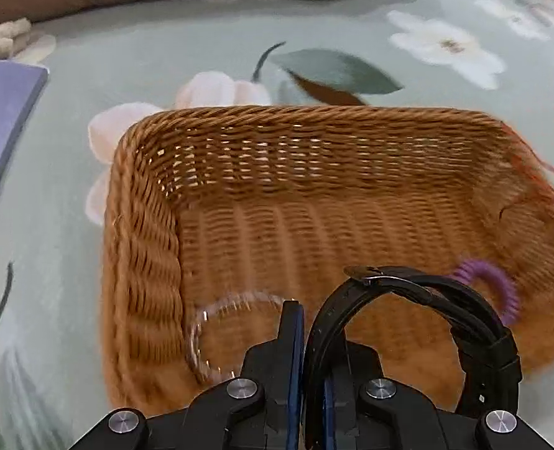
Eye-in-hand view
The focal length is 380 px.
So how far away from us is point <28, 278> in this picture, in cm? Looks like 22.0 cm.
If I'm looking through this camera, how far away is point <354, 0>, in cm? Somewhere near 52.4 cm.
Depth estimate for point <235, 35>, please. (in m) That's 0.413 m.
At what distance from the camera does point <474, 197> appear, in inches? Roughly 11.3 in from the viewpoint.
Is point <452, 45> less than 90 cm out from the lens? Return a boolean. True
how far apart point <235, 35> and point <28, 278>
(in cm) Straight line: 34.3 cm.
